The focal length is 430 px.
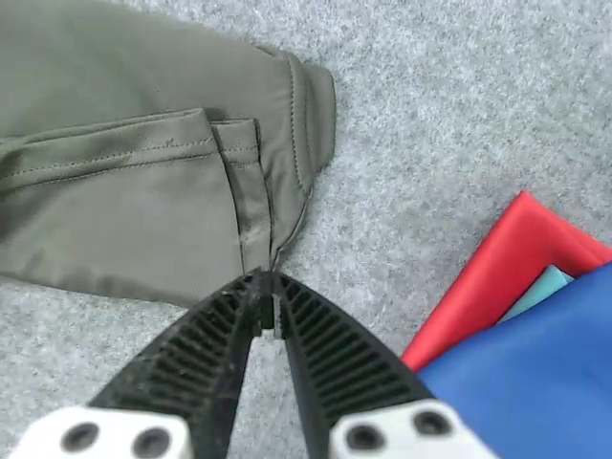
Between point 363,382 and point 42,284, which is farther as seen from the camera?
point 42,284

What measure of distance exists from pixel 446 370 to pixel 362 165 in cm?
10.1

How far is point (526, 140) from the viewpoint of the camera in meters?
0.215

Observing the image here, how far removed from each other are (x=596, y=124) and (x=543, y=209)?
5.2 cm

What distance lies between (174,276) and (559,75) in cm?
21.2

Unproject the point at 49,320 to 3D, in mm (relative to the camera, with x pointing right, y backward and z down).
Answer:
(-127, -221, 49)

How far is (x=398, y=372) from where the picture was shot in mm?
91

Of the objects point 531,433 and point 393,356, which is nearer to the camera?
point 393,356

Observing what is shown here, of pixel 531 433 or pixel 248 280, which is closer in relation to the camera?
pixel 248 280

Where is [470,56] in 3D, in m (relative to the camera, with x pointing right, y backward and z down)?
(0.079, -0.203, -0.078)

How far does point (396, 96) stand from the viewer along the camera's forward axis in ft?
0.671

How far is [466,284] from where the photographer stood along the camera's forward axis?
0.220 metres

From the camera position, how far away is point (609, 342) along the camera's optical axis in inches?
7.51

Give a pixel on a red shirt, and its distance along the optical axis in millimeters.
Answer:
[496, 278], 218 millimeters

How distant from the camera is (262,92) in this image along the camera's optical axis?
0.655 ft

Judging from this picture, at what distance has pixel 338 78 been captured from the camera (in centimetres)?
20.1

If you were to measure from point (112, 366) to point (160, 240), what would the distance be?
0.075 meters

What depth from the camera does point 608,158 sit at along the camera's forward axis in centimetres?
22.0
